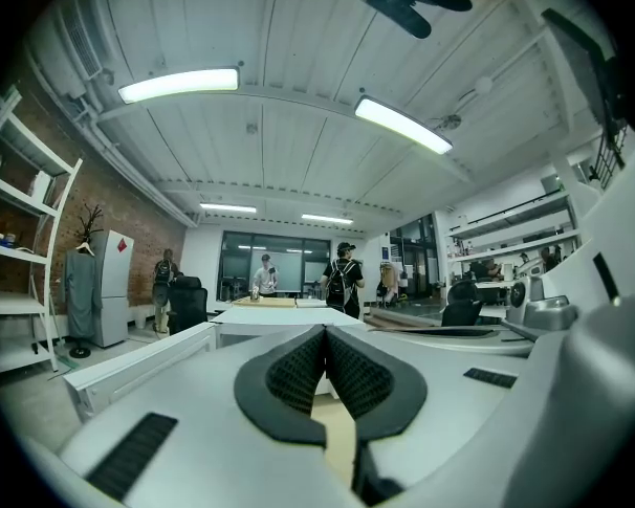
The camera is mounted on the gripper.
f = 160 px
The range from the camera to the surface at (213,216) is 421.8 cm.
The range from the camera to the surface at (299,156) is 213.6 cm.
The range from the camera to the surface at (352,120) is 128.4 cm.
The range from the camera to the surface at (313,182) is 277.7 cm.
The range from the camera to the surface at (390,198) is 315.3 cm.
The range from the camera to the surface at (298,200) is 309.1 cm.
